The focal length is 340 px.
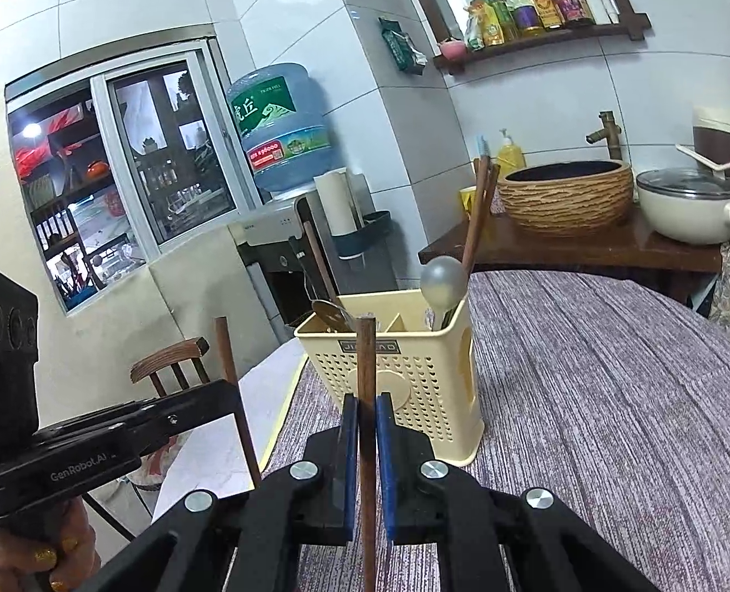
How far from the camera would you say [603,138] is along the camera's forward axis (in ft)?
2.33

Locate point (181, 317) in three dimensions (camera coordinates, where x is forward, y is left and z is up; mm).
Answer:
(937, 558, -58)

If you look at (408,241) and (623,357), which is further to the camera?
(408,241)

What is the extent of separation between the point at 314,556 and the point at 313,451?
23.1 centimetres

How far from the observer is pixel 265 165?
2.911 feet

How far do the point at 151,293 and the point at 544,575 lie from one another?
1.06 meters

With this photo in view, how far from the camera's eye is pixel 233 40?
958mm

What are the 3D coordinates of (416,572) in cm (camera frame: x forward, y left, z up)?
(19.4, -4.0, -20.8)

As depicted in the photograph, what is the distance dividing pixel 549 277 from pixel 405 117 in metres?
0.62

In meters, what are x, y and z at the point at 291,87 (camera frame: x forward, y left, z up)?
(0.815, 0.202, 0.586)

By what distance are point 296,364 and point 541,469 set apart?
0.41m

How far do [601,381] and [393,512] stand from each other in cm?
34.7

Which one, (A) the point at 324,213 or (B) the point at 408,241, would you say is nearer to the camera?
(A) the point at 324,213

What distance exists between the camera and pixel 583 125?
2.646 ft

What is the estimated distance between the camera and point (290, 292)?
1.10 metres

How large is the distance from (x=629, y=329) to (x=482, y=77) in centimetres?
98.7

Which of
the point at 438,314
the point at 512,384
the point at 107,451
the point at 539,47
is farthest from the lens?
the point at 539,47

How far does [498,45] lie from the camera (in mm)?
776

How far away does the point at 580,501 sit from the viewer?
0.20 m

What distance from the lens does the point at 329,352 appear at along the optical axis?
10.97 inches

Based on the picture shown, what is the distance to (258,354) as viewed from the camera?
1125 millimetres

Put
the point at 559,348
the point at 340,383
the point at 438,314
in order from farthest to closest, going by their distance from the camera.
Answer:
the point at 559,348, the point at 340,383, the point at 438,314
